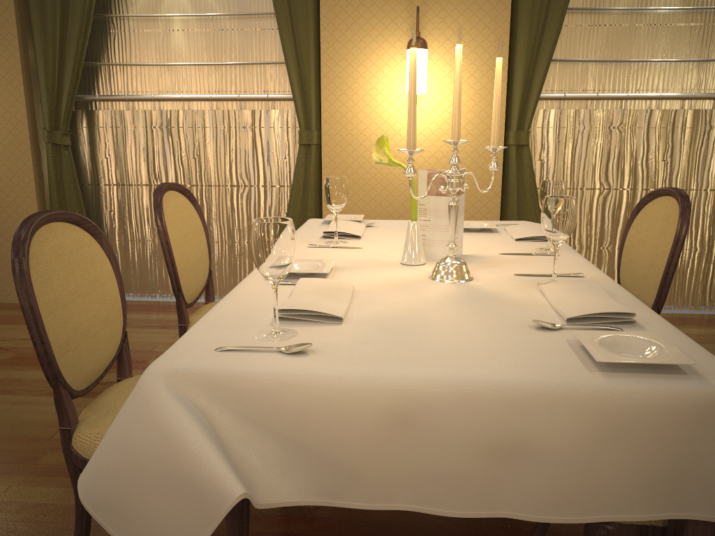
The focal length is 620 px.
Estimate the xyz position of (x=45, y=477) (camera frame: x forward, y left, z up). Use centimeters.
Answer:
(208, 105, -71)

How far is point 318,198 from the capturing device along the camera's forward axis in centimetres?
386

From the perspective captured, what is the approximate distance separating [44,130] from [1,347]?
1.41 metres

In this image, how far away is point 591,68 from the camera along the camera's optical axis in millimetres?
3733

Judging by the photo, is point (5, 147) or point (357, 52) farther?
point (5, 147)

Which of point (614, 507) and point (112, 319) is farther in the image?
point (112, 319)

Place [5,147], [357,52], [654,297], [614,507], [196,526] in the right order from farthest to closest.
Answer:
[5,147] > [357,52] > [654,297] > [614,507] > [196,526]

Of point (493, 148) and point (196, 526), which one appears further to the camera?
point (493, 148)

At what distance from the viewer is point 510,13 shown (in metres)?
3.56

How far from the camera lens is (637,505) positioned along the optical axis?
1.03 meters

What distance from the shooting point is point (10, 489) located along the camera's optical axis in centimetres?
201

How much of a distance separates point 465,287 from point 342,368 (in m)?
0.61

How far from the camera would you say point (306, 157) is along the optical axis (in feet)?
12.5

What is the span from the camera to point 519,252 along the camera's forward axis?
6.59 ft

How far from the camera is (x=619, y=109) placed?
12.2 feet

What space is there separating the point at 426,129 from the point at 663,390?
2864mm

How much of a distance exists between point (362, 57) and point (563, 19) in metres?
1.16

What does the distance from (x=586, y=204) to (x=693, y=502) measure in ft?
10.0

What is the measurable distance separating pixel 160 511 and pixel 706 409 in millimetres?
887

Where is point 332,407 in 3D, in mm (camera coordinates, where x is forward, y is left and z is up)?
(1022, 41, -231)

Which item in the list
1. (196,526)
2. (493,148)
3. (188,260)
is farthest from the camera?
(188,260)

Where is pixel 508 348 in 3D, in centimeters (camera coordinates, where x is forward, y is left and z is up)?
(114, -28, -15)

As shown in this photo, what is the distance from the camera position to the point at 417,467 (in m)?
1.04
